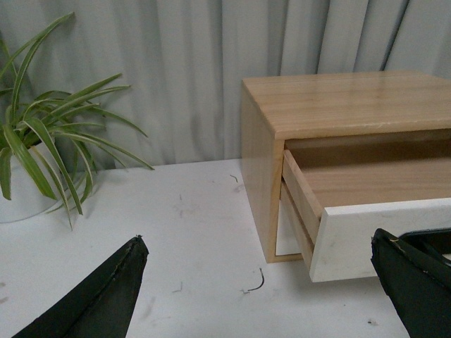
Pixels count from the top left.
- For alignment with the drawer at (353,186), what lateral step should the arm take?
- I need to move sideways to line up with the drawer, and the move is 156 mm right.
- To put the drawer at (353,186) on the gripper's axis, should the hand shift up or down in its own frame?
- For pointing at the drawer at (353,186), the required vertical shift in gripper coordinates is down.
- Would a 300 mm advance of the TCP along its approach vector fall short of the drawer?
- nope
